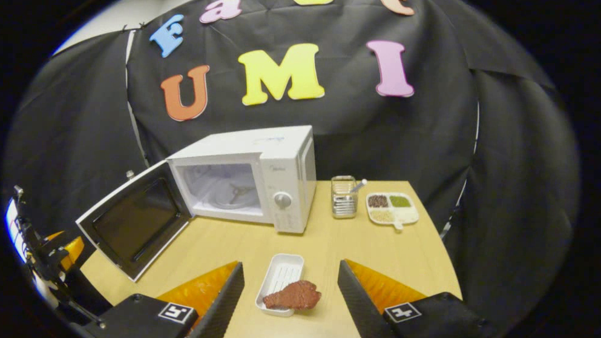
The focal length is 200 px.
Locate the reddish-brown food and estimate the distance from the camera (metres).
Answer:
[293,296], 0.237 metres

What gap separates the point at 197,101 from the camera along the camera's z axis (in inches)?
31.06

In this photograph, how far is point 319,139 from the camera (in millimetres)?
807

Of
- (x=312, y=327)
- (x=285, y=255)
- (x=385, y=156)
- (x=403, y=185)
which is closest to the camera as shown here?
(x=312, y=327)

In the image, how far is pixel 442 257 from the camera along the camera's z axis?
309mm

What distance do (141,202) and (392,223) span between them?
67.3 cm

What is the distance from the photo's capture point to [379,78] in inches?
25.83

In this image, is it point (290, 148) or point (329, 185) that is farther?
point (329, 185)

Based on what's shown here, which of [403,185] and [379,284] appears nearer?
[379,284]

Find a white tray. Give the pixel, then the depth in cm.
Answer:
[278,272], 33.8 cm

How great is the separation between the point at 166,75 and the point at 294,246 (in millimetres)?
1097

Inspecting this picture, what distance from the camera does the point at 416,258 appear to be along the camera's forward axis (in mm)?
330

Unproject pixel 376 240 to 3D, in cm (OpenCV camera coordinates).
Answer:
(18.9, 19.1, 41.2)

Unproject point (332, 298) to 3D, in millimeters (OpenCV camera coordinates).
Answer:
(65, 263, 274)

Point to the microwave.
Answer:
[247, 175]

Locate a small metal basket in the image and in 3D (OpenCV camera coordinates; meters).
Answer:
(342, 198), at (0.119, 0.093, 0.522)

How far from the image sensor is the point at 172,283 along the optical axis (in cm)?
29.3

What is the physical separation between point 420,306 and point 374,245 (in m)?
0.382

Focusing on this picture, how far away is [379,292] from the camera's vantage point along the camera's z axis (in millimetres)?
85

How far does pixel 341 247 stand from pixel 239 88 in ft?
2.657

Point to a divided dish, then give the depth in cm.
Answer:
(392, 208), 51.6 cm

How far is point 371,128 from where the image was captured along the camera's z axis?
0.743 metres
